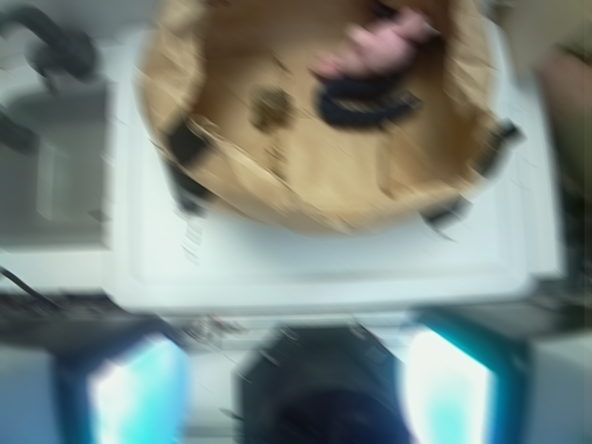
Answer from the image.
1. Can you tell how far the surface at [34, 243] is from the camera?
About 31.3 cm.
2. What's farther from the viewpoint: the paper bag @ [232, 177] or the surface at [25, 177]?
The surface at [25, 177].
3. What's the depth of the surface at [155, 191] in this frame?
About 29.5 cm.
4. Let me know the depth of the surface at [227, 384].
About 29.3 cm.
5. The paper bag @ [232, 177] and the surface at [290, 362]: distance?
About 17.6 cm.
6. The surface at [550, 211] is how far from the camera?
About 28.7 cm.
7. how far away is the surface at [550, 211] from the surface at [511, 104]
About 11.4 cm.
